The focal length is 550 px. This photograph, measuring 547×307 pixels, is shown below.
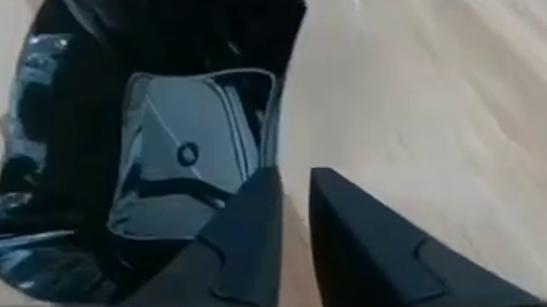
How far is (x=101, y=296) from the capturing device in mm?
139

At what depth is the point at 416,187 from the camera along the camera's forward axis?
14.6cm

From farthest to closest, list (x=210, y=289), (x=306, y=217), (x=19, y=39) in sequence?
(x=19, y=39) → (x=306, y=217) → (x=210, y=289)

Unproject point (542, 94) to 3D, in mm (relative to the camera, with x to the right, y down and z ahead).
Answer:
(67, -15, 137)

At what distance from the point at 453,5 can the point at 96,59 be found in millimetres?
99

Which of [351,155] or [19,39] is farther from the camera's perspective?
[19,39]

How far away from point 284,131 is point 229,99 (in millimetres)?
31

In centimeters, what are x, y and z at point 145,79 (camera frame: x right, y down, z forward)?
(-3.4, -2.0, 14.0)

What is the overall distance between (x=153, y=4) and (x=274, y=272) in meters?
0.086

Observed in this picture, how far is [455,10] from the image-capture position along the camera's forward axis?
14.8cm

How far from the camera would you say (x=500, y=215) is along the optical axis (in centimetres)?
13.7

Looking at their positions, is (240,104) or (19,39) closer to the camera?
(240,104)

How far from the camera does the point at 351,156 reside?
0.153 metres

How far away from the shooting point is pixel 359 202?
3.49 inches

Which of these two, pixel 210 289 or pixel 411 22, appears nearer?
pixel 210 289

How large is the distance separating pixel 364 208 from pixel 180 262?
0.104ft

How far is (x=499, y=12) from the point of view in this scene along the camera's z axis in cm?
14.4

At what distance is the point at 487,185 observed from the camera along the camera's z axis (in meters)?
0.139

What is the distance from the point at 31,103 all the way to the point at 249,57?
0.061m

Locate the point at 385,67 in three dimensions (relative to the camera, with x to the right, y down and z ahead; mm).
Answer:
(31, -24, 153)

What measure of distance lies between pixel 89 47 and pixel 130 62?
12 millimetres

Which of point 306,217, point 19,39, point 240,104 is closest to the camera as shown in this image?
point 240,104

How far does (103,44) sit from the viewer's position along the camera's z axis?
0.464ft
